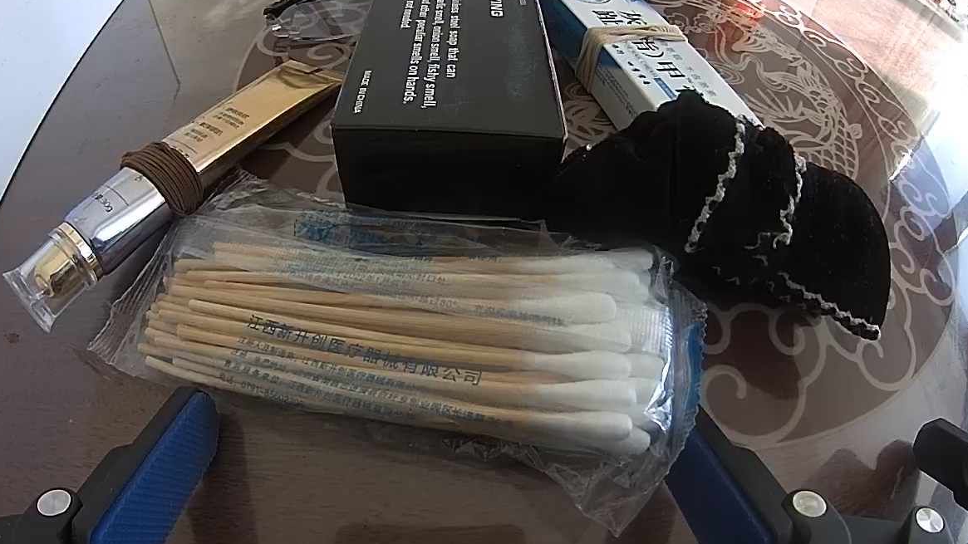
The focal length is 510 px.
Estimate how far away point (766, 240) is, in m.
0.097
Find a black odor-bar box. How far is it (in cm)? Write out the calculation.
Pixel: (449, 107)
Edge pixels: (342, 87), (558, 96)
Apparent span = √((558 - 342)² + (96 - 87)²) = 216 px
True span ≈ 5.7 cm
Depth = focal length · true span / apparent span = 510 · 5.7 / 216 = 13.5 cm
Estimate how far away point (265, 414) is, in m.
0.115
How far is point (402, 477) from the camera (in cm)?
10.7
